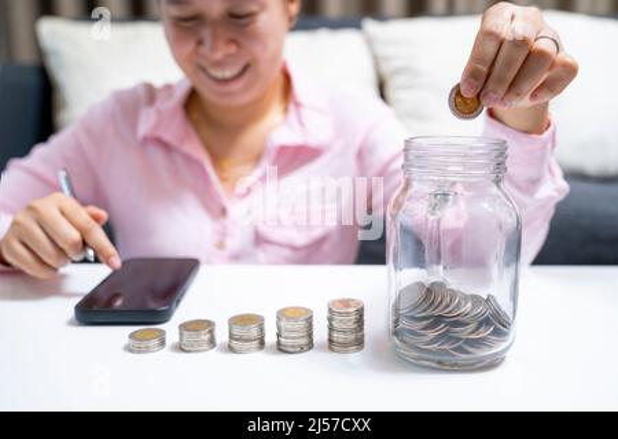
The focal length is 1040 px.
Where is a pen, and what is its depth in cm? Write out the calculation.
Location: (72, 194)
Edges: (61, 170), (92, 261)
Size in the image = sqrt((92 - 61)^2 + (261 - 170)^2) = 96 px
Real size ≈ 9.1 cm
Depth = focal length * real size / size in the image = 1040 * 9.1 / 96 = 98.6 cm
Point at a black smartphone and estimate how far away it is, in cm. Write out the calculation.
Location: (139, 292)
Edges: (76, 317), (198, 269)
Size in the image = sqrt((198 - 76)^2 + (317 - 269)^2) = 131 px
Real size ≈ 10.7 cm
Depth = focal length * real size / size in the image = 1040 * 10.7 / 131 = 84.9 cm
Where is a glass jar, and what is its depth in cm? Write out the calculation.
Location: (453, 255)
Edges: (451, 368), (453, 137)
Size in the image = sqrt((453 - 451)^2 + (368 - 137)^2) = 231 px
Real size ≈ 17.0 cm
Depth = focal length * real size / size in the image = 1040 * 17.0 / 231 = 76.5 cm
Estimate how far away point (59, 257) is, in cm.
89.8
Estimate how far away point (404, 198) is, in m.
0.78
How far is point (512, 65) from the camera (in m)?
0.74
